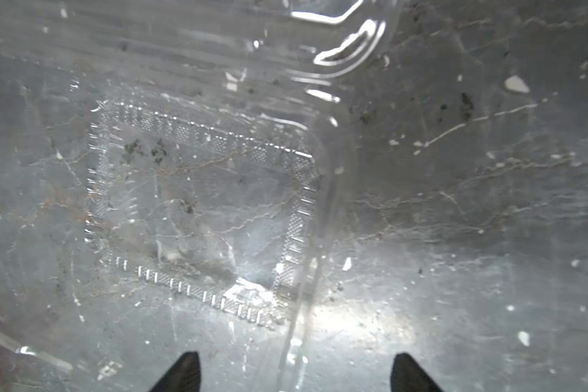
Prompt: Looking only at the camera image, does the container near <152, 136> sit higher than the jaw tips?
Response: Yes.

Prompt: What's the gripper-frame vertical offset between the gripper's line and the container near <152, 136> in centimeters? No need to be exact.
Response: Roughly 5 centimeters up.

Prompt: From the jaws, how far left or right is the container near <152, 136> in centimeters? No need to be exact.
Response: 8 centimeters left, more or less.

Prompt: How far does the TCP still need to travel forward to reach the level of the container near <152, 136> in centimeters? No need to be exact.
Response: The container near <152, 136> is 10 centimeters ahead.

